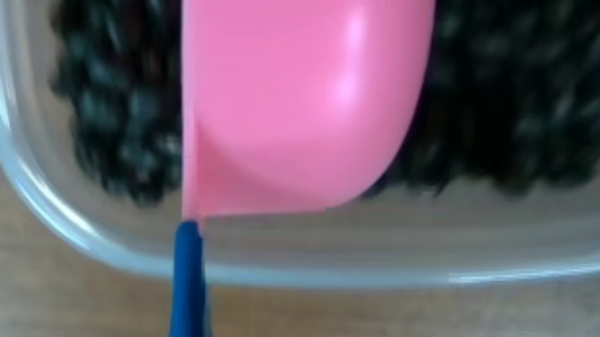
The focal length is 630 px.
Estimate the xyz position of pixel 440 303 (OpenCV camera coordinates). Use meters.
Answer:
(0.047, 0.046, 0.224)

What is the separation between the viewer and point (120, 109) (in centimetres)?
14.3

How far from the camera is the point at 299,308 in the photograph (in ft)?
0.73

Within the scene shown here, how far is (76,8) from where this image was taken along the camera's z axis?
138mm

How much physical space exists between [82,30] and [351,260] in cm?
8.0

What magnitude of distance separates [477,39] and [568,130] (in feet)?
0.10

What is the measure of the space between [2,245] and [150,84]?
0.11m

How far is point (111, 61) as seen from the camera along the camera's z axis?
140mm

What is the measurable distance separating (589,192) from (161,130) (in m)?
0.10

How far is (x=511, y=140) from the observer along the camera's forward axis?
6.33 inches

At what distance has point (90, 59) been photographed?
0.14 m

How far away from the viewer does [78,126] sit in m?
0.14

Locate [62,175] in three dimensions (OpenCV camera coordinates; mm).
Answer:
(-53, 1, 135)

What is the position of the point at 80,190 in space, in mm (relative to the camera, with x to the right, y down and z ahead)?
(-50, 5, 137)

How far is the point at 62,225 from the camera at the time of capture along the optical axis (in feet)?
0.43

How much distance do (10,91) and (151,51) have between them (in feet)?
0.11

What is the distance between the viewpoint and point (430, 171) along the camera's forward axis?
6.38 inches
